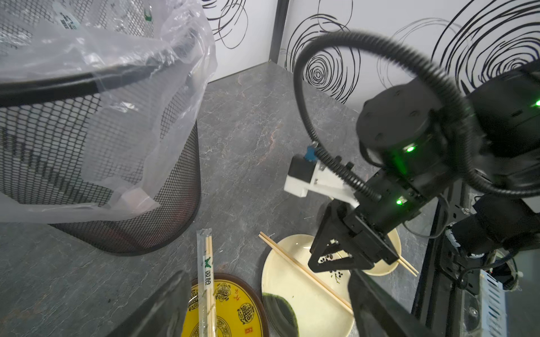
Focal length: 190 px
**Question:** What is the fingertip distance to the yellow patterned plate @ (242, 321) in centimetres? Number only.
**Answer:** 22.6

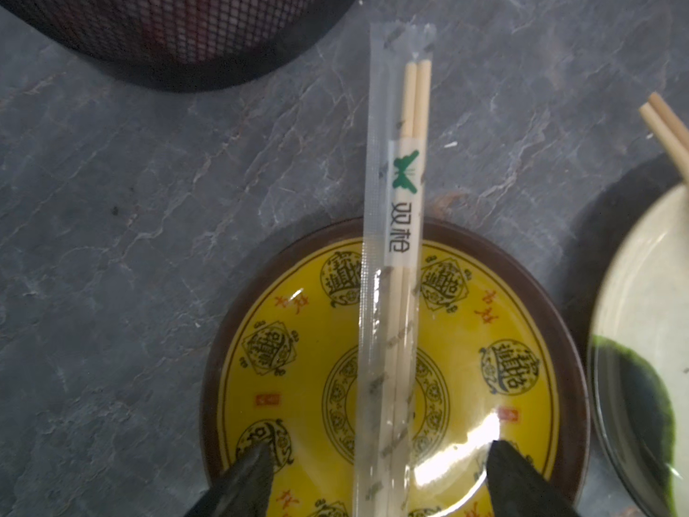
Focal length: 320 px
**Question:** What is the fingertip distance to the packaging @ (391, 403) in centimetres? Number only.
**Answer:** 2.3

